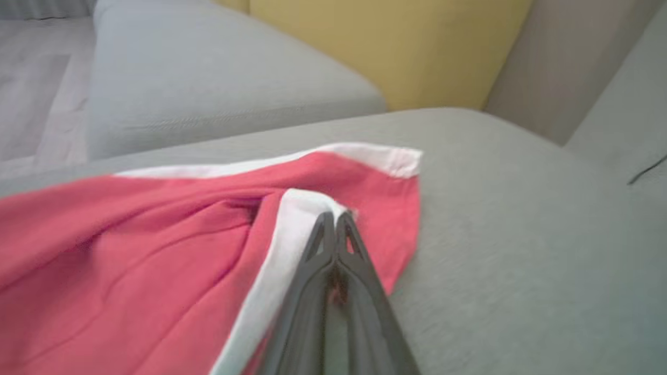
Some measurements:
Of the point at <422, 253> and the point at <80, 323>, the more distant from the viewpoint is the point at <422, 253>.
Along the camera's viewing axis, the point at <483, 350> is 135 mm out.
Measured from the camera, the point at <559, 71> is 615 mm away.
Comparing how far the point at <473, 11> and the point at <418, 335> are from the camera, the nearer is the point at <418, 335>.
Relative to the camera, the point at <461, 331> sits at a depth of 141 mm.
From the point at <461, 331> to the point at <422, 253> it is 53 mm.
